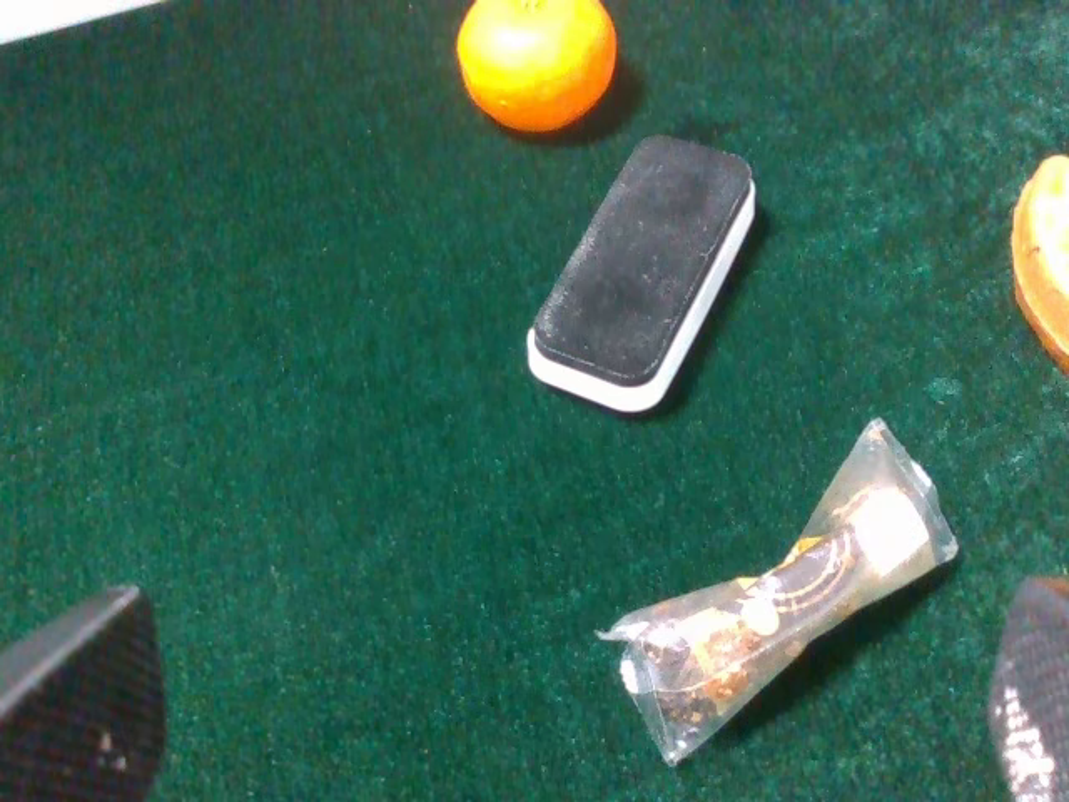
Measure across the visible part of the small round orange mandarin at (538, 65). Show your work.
Physical size ≈ 7.2 cm
Edge pixels: (461, 65), (613, 65)
Apparent size = 613 − 461 = 152 px
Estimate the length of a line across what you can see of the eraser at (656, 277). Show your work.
Physical size ≈ 6.1 cm
Edge pixels: (581, 238), (710, 306)
Apparent size = √((710 − 581)² + (306 − 238)²) = 146 px
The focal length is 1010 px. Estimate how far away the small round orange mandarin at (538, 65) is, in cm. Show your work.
Distance from the camera = focal length × physical size / apparent size = 1010 × 7.2 / 152 = 47.8 cm
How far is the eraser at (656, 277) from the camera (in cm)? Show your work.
Distance from the camera = focal length × physical size / apparent size = 1010 × 6.1 / 146 = 42.2 cm
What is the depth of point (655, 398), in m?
0.405
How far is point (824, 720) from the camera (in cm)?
34.4
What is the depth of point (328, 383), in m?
0.437
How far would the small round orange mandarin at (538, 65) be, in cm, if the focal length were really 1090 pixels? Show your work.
Distance from the camera = focal length × physical size / apparent size = 1090 × 7.2 / 152 = 51.6 cm
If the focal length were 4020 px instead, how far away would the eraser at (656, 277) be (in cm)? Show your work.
Distance from the camera = focal length × physical size / apparent size = 4020 × 6.1 / 146 = 168.0 cm
